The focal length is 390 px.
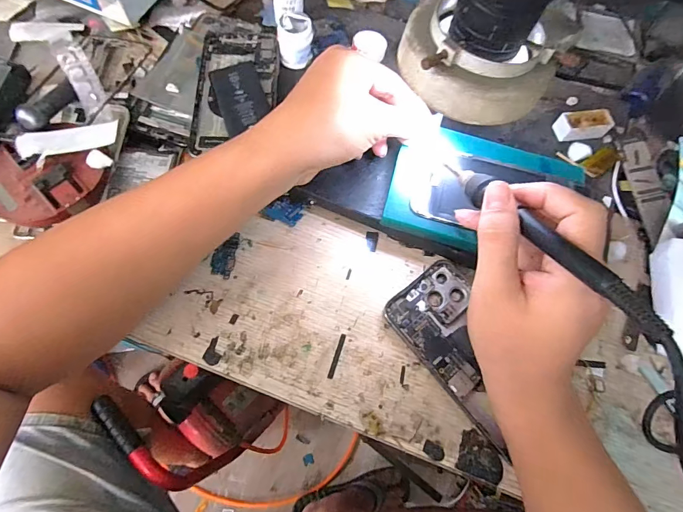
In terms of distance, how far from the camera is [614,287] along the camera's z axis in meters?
0.189

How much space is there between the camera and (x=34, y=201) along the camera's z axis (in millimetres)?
306

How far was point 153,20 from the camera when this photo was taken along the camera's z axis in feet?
1.382

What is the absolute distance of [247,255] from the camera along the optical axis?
33.8 centimetres

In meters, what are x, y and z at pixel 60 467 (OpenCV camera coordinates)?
(-0.328, 0.246, 0.458)

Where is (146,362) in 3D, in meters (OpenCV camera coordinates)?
(-0.488, 0.266, 0.977)

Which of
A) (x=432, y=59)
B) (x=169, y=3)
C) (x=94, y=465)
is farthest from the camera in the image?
(x=94, y=465)

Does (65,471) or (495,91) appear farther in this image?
(65,471)

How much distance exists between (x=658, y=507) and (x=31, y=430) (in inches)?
24.33

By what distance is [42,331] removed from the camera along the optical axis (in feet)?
0.773

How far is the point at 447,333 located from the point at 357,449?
771mm

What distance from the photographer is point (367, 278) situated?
34.0cm

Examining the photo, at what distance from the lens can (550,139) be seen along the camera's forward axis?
0.383m

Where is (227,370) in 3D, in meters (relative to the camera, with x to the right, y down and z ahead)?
(-0.089, 0.089, 0.305)

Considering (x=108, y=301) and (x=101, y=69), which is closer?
(x=108, y=301)

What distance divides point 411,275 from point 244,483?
814mm

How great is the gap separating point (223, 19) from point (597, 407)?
0.507 m

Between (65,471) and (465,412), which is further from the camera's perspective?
(65,471)

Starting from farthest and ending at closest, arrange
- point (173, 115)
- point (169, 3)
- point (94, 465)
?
point (94, 465) → point (169, 3) → point (173, 115)

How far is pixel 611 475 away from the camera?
0.809 ft

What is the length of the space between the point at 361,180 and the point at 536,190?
0.152 m

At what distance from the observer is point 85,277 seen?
0.240 meters

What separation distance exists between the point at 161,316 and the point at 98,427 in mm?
301
